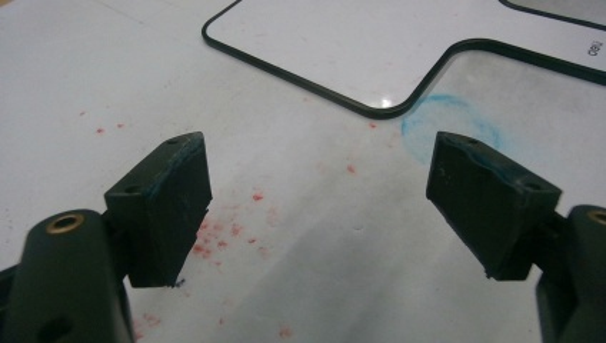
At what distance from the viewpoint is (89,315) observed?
5.0 cm

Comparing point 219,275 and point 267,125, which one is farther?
point 267,125

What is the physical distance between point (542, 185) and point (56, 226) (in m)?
0.11

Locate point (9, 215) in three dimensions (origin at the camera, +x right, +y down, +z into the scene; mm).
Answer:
(-148, 22, 155)

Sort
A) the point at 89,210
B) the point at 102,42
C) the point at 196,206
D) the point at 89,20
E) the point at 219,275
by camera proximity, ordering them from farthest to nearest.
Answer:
the point at 89,20
the point at 102,42
the point at 219,275
the point at 196,206
the point at 89,210

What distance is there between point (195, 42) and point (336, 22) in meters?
0.10

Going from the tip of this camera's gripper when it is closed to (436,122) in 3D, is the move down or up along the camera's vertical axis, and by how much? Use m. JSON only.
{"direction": "up", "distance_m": 0.021}

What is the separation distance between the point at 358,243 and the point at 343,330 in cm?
3.3

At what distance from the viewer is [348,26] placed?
20.3cm

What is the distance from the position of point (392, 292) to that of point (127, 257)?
90mm

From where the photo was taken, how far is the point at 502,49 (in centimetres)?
17.6

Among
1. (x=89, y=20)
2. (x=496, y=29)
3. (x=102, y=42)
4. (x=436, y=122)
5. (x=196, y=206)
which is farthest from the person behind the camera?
(x=89, y=20)

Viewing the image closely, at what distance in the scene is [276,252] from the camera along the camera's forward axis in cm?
13.0

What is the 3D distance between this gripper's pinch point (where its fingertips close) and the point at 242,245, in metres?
0.05

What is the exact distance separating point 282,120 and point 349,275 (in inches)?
3.48

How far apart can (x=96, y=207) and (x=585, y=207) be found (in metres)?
0.18

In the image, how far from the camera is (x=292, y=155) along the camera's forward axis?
156 millimetres

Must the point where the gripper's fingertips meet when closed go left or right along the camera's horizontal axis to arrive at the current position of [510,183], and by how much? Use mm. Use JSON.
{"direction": "right", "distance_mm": 44}

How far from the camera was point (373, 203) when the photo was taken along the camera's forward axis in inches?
5.39

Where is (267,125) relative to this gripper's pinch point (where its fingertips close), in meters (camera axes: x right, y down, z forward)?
(-0.024, -0.021, 0.061)

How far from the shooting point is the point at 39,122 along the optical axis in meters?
0.19

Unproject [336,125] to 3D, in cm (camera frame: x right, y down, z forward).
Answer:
(1.8, -2.5, 16.3)

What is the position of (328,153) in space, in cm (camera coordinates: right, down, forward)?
(1.2, -0.9, 15.4)

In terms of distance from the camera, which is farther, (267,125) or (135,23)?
(135,23)

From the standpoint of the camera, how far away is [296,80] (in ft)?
0.60

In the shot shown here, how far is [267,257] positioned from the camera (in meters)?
0.13

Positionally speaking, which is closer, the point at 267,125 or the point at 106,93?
the point at 267,125
